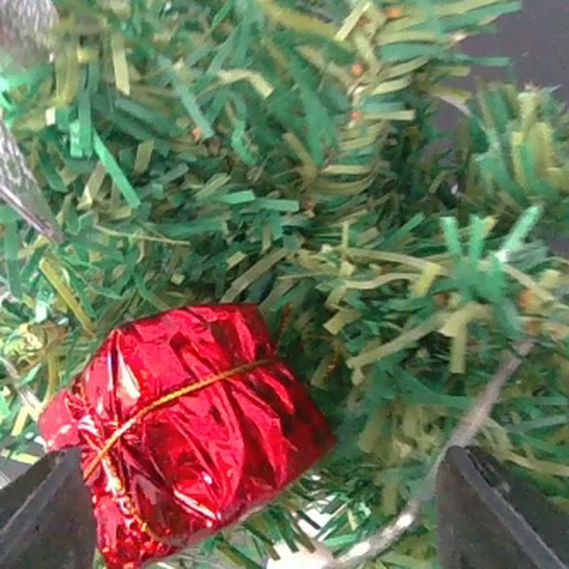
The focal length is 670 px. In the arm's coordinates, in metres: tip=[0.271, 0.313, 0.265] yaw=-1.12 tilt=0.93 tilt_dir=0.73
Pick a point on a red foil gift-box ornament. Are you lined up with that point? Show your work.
Red foil gift-box ornament: at (193, 426)
Going straight down, the gripper lands at: (289, 489)
Offset right in the image ~ -0.011 m
Offset up in the image ~ 0.009 m
Image right, in the arm's axes = (cos(yaw), sin(yaw)) = (cos(-1.12), sin(-1.12)) = (0.436, -0.900)
Image up, in the arm's axes = (-sin(yaw), cos(yaw)) = (0.900, 0.436)
Move = offset right * image right + offset up * image up = -0.011 * (0.436, -0.900) + 0.009 * (0.900, 0.436) = (0.003, 0.014) m
Target = tip + move = (0.271, 0.313) + (0.003, 0.014) = (0.274, 0.327) m
Length of the move = sqrt(0.003**2 + 0.014**2) = 0.014 m
Lined up (within 0.02 m)? 0.014 < 0.02, so yes
